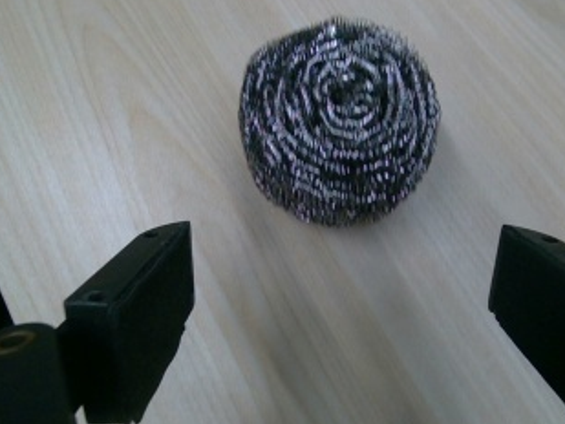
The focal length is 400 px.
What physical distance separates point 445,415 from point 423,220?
0.212ft

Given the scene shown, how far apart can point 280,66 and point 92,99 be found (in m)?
0.084

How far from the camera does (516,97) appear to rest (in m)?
0.146

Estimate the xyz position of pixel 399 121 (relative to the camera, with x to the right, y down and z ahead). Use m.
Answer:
(0.033, -0.025, 0.109)

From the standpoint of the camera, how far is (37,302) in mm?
140

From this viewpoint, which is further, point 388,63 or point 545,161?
point 545,161

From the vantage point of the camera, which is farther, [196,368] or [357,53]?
[196,368]

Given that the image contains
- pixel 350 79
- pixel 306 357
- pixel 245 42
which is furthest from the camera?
pixel 245 42

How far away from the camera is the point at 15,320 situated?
13.9 centimetres

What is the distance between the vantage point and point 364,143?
0.108 meters

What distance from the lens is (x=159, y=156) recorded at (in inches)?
5.89

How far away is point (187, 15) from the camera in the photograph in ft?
0.531

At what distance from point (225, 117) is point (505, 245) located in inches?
4.17

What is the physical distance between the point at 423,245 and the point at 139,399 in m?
0.102

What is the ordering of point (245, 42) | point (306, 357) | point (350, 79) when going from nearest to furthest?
point (350, 79)
point (306, 357)
point (245, 42)

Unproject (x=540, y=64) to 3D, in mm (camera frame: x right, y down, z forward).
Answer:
(100, -57, 149)

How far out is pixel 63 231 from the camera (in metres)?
0.145

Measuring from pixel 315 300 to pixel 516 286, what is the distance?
2.66 inches

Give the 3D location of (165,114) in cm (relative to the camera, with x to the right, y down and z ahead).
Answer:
(-4.4, -3.7, 15.3)

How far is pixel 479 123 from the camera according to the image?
0.145m

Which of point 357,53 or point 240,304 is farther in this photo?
point 240,304

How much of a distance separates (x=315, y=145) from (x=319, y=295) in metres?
0.054

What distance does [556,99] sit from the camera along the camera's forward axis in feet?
0.477
